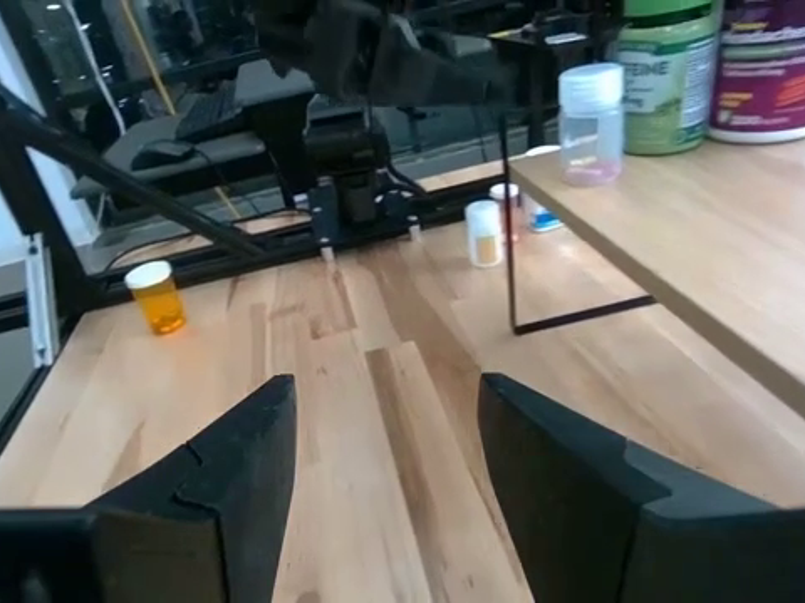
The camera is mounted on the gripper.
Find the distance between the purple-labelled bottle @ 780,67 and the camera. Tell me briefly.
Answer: 29.1 centimetres.
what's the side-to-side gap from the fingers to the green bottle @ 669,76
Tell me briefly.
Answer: Close to 17.1 centimetres right.
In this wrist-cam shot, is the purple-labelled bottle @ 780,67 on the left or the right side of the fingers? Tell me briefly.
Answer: Easy: right.
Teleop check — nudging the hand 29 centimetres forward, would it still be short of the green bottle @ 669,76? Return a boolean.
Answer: false
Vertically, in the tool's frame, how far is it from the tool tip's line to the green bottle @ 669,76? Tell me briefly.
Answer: A correction of 7.0 centimetres up.
